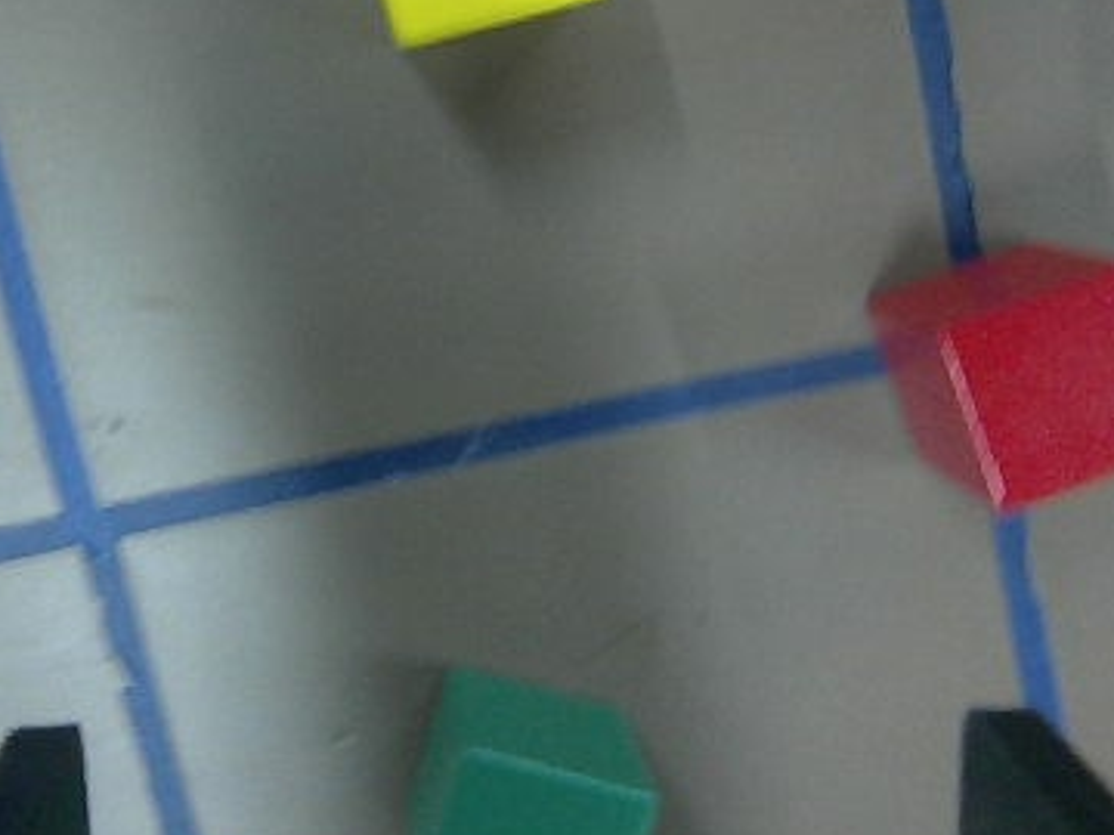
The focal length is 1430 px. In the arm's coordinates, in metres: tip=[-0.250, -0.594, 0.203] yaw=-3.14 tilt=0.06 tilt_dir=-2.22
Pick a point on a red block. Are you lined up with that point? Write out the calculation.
Red block: pixel (1022, 354)
Where the gripper would land: (424, 407)
Offset right in the image: about 0.136 m
Offset up in the image: about 0.018 m
Image right, in the arm's axes = (cos(yaw), sin(yaw)) = (cos(-3.14), sin(-3.14)) = (-1.000, -0.002)
Image up, in the arm's axes = (-sin(yaw), cos(yaw)) = (0.002, -1.000)
Move = offset right * image right + offset up * image up = 0.136 * (-1.000, -0.002) + 0.018 * (0.002, -1.000) = (-0.136, -0.018) m
New position = tip + move = (-0.250, -0.594) + (-0.136, -0.018) = (-0.386, -0.612) m
Distance to move = sqrt((-0.136)^2 + (-0.018)^2) = 0.137 m
Lined up (within 0.02 m)? 0.137 >= 0.02, so no
